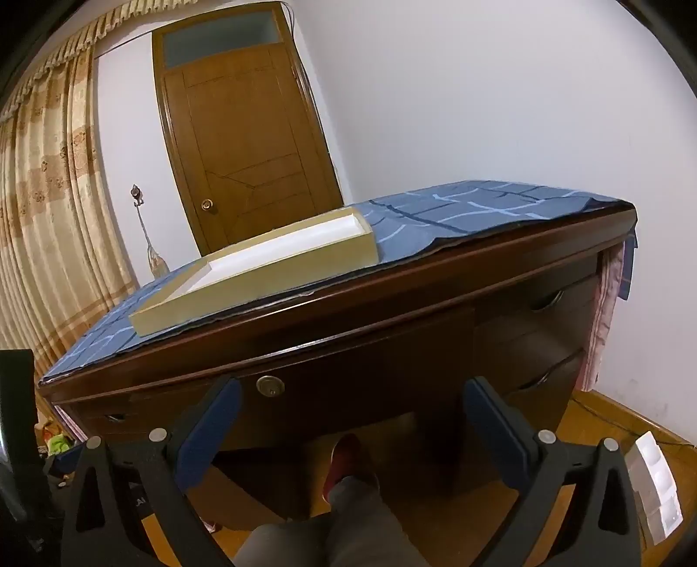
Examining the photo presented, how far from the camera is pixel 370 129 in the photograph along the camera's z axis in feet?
2.81

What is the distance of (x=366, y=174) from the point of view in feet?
3.37

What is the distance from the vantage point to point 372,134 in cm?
86.7

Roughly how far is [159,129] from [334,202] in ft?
3.37

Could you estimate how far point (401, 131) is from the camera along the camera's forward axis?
726 mm

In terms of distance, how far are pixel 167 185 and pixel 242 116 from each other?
1.646 ft

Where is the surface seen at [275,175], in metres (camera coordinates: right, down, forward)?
(-0.363, -0.592, 1.166)

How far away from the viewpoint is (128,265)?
1.01 m

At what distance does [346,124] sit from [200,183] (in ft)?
2.45

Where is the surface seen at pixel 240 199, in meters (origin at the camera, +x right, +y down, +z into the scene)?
(-0.536, -0.483, 1.169)

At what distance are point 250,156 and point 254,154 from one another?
1.9 centimetres

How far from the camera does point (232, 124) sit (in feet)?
3.33

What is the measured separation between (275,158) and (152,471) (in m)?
1.34

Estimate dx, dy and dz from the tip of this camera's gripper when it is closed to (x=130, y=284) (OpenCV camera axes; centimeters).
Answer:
(-109.9, -10.9, 88.1)

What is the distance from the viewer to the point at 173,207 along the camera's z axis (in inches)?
42.08

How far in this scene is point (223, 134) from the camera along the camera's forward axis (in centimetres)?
102.3

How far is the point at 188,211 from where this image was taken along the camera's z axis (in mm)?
1107

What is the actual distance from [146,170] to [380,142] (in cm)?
113.0

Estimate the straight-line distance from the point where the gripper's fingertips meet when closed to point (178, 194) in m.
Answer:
1.38

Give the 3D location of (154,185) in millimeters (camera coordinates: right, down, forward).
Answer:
(-973, -565, 984)

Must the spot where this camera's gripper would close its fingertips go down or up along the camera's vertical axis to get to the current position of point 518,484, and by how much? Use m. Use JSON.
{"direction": "down", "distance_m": 0.019}
